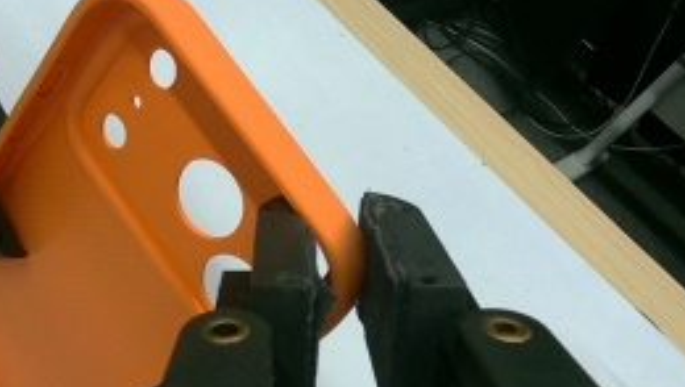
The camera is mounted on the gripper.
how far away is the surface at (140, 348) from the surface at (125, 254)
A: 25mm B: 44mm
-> A: 25mm
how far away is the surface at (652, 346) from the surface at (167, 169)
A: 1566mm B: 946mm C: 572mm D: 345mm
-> D: 345mm
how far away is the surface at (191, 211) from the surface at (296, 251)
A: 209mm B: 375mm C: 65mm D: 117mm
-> A: 209mm
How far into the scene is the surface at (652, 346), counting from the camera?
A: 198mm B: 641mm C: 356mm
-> C: 356mm
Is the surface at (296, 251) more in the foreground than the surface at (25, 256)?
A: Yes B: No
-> A: Yes
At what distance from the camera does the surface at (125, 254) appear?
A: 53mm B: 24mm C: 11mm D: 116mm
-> D: 116mm
